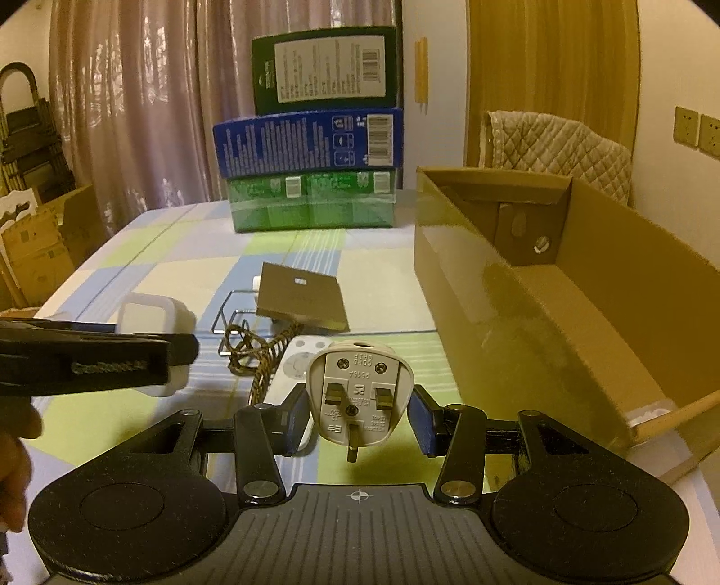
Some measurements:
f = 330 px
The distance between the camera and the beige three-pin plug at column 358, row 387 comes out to fourteen centimetres.
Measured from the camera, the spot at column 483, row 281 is eighteen centimetres away.
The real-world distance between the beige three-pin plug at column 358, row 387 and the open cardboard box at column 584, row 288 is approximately thirty-six centimetres.
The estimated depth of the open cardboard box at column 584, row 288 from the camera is thirty-five centimetres.
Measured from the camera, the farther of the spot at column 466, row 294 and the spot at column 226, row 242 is the spot at column 226, row 242.
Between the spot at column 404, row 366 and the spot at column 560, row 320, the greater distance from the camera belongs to the spot at column 560, row 320.
